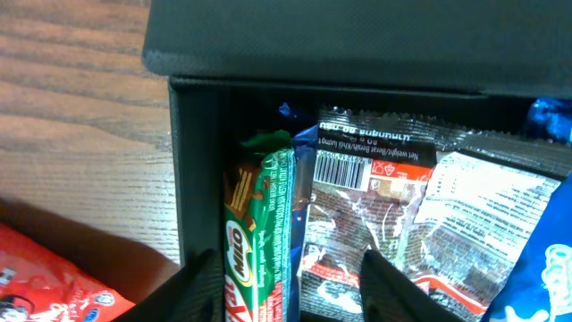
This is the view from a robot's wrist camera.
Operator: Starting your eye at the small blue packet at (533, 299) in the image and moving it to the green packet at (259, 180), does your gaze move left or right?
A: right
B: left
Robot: B
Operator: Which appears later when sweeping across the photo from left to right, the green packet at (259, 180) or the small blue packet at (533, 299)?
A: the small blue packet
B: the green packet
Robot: A
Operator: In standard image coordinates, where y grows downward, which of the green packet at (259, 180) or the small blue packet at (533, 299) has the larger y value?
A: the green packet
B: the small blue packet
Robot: B
